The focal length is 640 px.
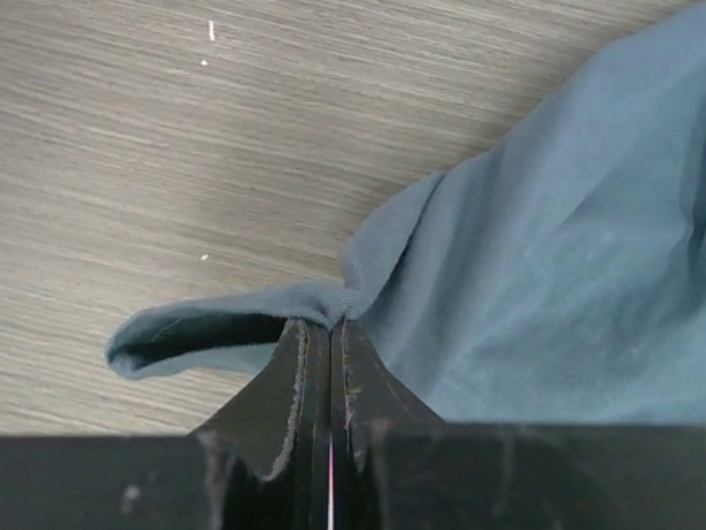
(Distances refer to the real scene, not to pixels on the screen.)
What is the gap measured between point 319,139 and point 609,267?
0.524 feet

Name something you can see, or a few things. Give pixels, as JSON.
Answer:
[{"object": "pinched cloth", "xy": [309, 304]}]

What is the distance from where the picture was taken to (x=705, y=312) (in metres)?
0.311

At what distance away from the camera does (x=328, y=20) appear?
13.09 inches

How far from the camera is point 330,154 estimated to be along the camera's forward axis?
0.330 metres

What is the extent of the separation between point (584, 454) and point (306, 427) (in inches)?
2.17

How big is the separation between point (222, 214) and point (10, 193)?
0.110m

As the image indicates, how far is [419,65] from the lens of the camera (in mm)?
334

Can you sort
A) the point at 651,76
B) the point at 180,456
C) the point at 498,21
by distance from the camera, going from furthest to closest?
the point at 498,21
the point at 651,76
the point at 180,456

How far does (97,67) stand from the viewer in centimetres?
32.6

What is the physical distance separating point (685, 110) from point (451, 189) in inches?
5.15

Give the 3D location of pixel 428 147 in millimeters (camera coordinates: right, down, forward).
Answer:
(40, -61, 333)

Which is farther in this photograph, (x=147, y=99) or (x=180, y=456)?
(x=147, y=99)

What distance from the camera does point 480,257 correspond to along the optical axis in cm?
30.3

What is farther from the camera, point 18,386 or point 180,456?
point 18,386

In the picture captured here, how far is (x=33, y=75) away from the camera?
325 millimetres

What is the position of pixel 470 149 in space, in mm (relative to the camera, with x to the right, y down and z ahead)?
(62, -61, 334)

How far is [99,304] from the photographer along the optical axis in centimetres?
32.3
